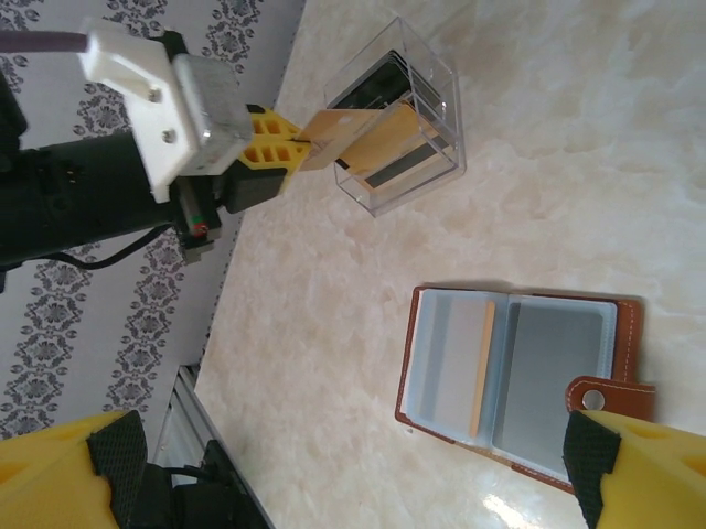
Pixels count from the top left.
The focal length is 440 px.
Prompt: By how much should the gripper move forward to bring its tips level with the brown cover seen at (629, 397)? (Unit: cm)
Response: around 8.1 centimetres

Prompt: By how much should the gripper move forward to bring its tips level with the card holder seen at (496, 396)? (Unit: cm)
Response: around 13.2 centimetres

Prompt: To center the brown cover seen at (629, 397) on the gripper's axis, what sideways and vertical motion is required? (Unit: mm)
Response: right by 125 millimetres and down by 65 millimetres

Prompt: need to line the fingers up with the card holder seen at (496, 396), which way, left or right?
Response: right

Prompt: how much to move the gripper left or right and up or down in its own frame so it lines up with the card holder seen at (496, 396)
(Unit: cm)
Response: right by 8.6 centimetres and down by 10.9 centimetres

